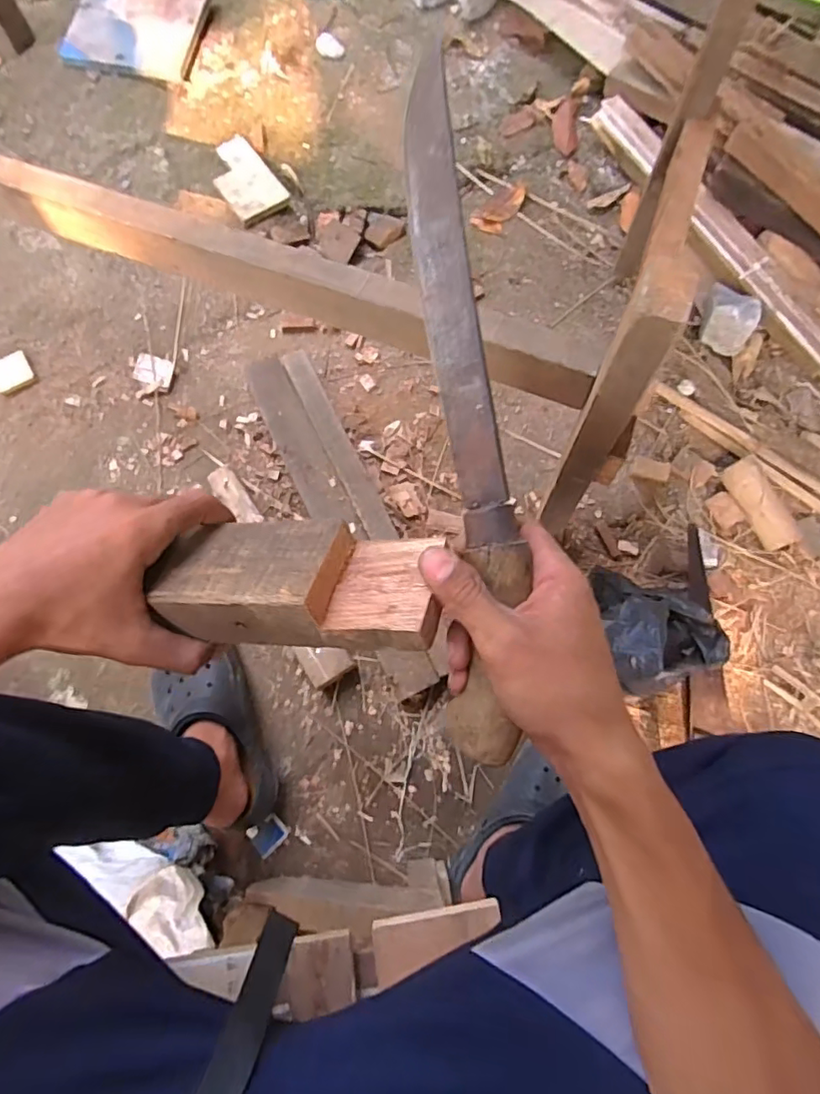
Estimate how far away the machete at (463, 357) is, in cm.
29.6
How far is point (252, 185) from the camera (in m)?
1.038
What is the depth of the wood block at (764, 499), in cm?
84.0
